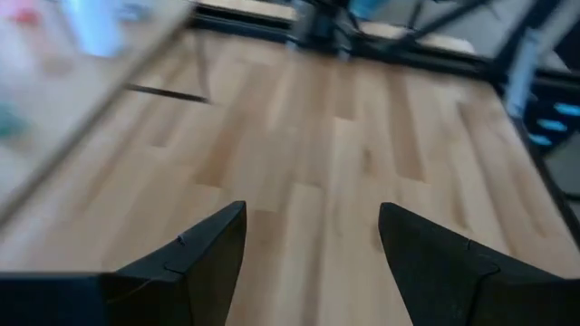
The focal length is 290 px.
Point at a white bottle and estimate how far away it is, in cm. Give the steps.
Location: (95, 26)
Opposite edges: (75, 31), (117, 21)
Span in the image = √((117 - 75)² + (31 - 21)²) = 43 px
Actual span ≈ 3.5 cm
Depth = focal length · actual span / span in the image = 290 · 3.5 / 43 = 23.6 cm
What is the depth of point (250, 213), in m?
0.342
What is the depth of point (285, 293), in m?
0.288
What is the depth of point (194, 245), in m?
0.069
